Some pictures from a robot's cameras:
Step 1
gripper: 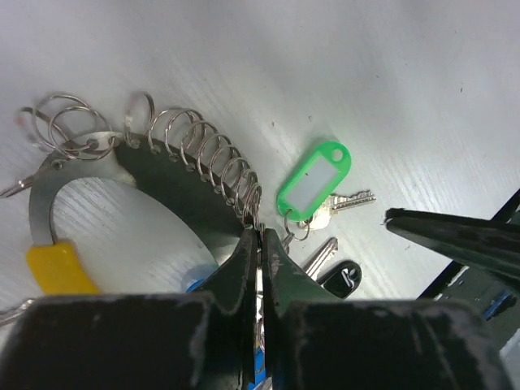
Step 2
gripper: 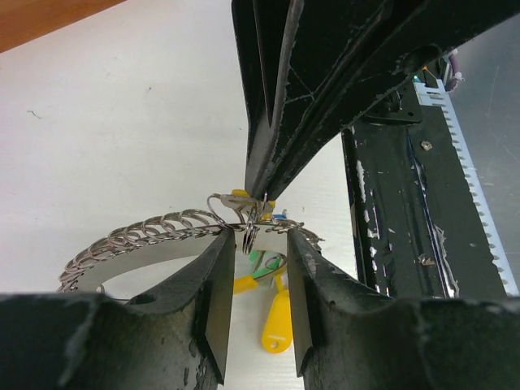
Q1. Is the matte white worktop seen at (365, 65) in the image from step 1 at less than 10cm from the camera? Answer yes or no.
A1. no

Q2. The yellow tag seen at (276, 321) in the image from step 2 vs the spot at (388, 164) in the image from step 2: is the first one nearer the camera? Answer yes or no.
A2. yes

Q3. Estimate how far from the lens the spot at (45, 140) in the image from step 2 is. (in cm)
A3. 29.1cm

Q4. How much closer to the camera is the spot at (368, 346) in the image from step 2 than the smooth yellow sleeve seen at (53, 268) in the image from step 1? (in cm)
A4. 8.7cm

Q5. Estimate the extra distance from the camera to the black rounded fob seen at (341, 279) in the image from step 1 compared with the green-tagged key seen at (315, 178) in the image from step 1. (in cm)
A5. 2.7cm

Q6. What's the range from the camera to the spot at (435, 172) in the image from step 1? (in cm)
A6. 20.3cm

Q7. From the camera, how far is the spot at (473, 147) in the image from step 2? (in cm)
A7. 34.1cm

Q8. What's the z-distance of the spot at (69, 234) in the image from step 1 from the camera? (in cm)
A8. 13.3cm

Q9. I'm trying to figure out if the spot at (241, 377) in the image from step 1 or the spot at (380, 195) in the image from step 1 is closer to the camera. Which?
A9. the spot at (241, 377) in the image from step 1

